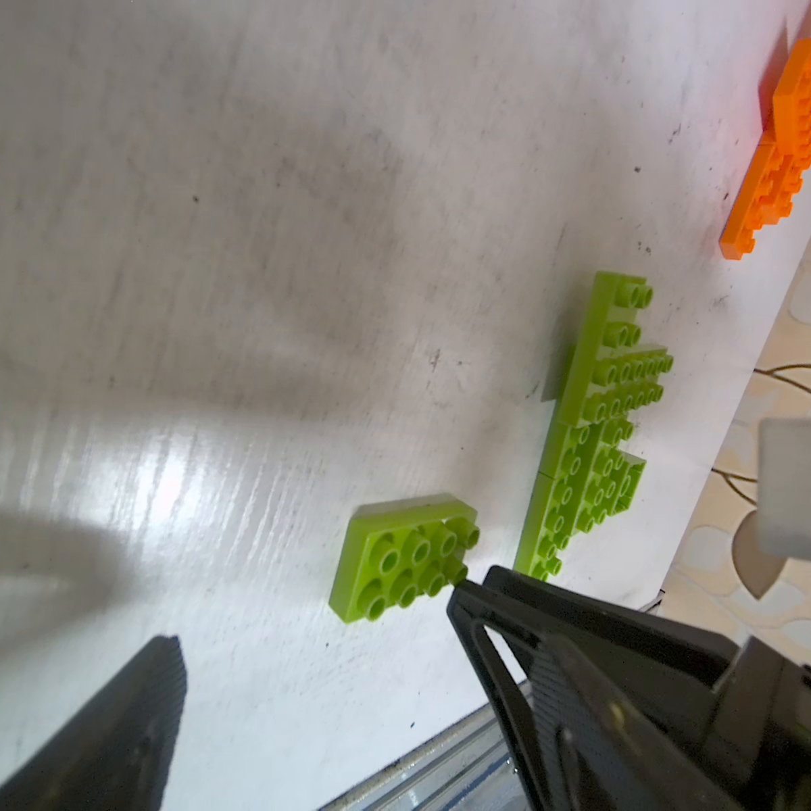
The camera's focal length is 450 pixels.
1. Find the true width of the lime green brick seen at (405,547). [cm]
Something like 3.6 centimeters.
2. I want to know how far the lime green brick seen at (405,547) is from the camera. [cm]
About 15.9 centimeters from the camera.
